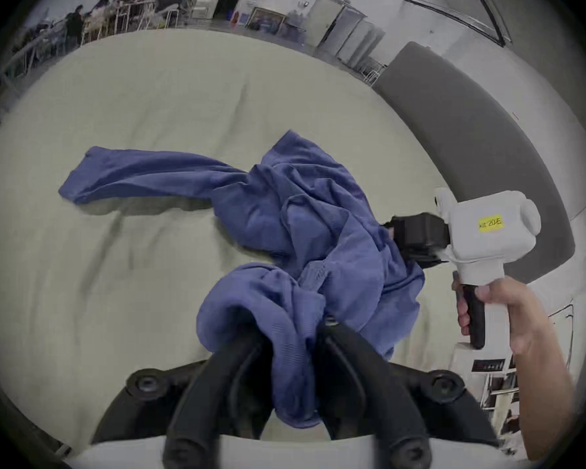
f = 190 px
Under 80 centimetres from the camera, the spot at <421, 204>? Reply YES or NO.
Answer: YES
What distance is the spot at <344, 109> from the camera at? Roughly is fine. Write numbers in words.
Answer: Forty-eight centimetres
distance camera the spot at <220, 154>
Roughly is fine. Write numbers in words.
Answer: Twenty-three centimetres
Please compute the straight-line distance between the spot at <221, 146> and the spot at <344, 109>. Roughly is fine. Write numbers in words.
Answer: Forty-five centimetres
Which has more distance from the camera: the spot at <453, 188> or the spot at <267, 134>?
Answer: The spot at <453, 188>
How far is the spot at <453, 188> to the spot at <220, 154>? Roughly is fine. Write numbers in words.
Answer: Ninety-five centimetres
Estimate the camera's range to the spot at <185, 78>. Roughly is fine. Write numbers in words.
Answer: Twenty-seven centimetres
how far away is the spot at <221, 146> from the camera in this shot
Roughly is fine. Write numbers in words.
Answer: Twenty-three centimetres
